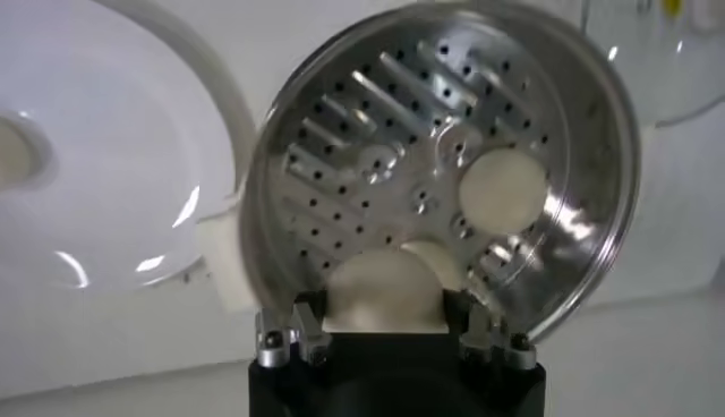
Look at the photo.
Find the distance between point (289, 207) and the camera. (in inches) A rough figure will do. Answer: 13 inches.
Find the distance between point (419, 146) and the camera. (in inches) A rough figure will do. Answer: 13 inches.
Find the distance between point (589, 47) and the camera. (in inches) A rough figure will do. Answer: 9 inches.
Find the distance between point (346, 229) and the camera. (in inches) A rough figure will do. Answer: 13 inches.
